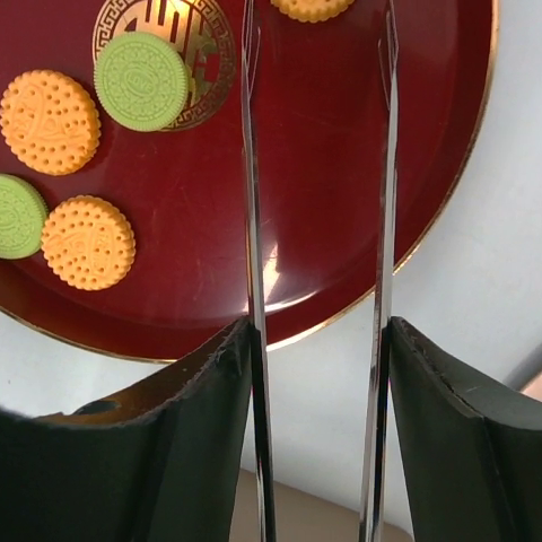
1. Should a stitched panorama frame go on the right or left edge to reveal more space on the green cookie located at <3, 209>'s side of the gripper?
left
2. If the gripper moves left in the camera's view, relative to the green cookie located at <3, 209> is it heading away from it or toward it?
toward it
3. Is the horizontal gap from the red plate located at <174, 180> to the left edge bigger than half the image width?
no
